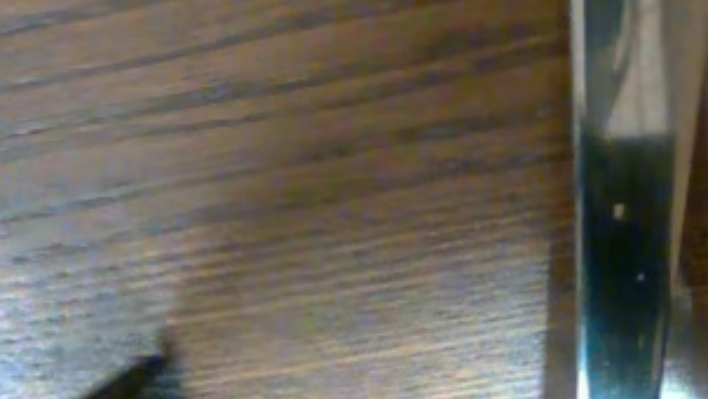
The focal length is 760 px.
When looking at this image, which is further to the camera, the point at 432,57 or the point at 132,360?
the point at 132,360

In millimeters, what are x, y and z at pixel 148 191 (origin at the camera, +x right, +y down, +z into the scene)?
(-24, -1, 94)

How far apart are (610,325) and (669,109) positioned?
0.028 metres

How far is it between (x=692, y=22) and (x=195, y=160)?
58 mm

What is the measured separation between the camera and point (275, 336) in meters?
0.100

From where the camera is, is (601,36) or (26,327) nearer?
(601,36)

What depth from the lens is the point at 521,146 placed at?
8.5 centimetres

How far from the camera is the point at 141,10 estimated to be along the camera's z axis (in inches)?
3.33

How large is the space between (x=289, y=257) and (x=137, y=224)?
0.72 inches

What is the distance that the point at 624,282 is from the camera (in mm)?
90

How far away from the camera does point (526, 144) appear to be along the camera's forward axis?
85 millimetres

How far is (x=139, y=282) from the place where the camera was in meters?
0.099

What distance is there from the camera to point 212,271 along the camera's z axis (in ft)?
0.318

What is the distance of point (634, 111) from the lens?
8.1 cm

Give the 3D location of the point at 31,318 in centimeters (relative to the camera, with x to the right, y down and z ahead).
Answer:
(-3.9, 1.4, 10.3)

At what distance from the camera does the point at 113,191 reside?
0.094 meters

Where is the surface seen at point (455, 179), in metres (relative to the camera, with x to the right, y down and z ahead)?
(0.012, -0.002, 0.088)

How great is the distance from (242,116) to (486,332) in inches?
1.56

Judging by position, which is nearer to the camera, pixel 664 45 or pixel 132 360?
pixel 664 45

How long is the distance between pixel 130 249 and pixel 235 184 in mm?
16
